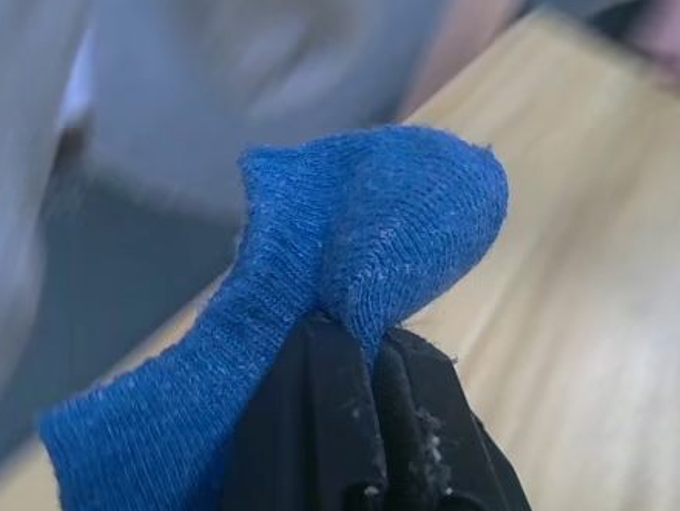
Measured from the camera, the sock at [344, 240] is 10.3 cm away.
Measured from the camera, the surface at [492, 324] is 28.3 cm away.
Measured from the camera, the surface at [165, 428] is 8.5 cm away.
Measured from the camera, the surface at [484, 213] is 11.2 cm away.
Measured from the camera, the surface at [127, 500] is 7.8 cm away.
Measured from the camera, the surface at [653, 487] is 24.1 cm away.
